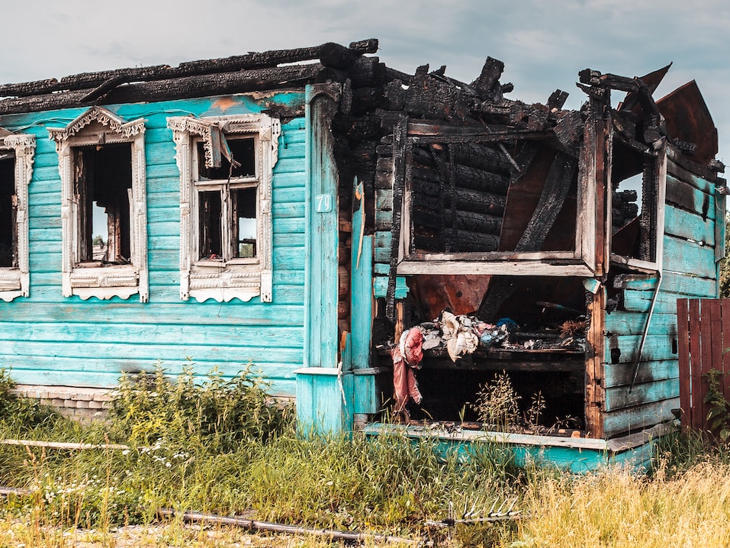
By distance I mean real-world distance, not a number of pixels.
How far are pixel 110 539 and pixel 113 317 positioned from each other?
5.15 metres

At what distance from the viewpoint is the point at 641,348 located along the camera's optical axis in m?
9.14

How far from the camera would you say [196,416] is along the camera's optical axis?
9386 mm

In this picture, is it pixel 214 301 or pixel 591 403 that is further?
pixel 214 301

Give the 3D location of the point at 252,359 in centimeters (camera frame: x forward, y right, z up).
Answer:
(988, -125, -95)

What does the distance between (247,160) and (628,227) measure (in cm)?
476

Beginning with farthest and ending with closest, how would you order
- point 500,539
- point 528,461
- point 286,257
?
point 286,257
point 528,461
point 500,539

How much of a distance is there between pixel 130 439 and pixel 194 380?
101 cm

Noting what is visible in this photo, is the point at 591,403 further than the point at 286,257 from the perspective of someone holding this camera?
No

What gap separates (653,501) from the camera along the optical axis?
688 centimetres

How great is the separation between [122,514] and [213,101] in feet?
15.7

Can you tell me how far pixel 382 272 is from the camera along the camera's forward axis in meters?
9.21

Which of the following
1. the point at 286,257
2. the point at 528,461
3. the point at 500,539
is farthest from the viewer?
the point at 286,257

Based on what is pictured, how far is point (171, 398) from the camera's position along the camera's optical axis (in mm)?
9550

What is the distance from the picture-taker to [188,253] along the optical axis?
1025cm

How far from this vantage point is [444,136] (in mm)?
8858

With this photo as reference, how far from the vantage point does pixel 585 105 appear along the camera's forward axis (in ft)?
26.9

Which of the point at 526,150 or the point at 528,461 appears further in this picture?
the point at 526,150

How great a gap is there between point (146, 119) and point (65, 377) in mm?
3332

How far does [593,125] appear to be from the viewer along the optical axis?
8119 mm

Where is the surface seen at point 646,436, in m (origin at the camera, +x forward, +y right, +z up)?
(9.00, 2.94, -1.69)

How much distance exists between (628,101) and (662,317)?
2.64m

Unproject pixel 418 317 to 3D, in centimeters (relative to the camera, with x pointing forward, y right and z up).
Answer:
(955, 59, -47)
